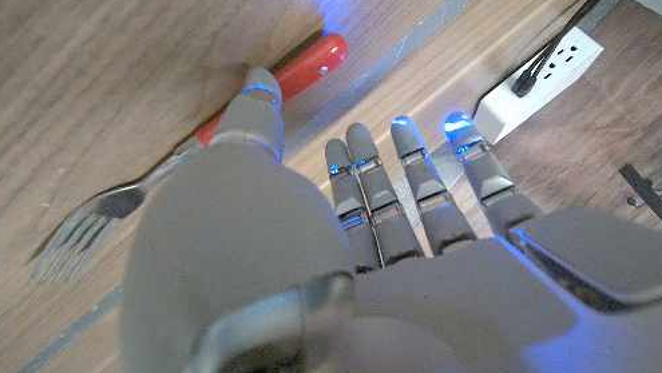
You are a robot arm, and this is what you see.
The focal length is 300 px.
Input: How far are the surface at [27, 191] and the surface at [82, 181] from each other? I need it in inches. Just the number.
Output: 0.7
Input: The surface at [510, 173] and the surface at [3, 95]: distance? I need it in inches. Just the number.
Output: 20.6
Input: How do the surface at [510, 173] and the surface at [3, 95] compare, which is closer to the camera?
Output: surface at [3, 95]
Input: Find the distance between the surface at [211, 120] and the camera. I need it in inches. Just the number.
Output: 5.9
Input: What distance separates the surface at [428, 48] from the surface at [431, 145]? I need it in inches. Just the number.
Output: 8.7
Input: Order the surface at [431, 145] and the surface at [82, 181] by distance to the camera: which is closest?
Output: surface at [82, 181]
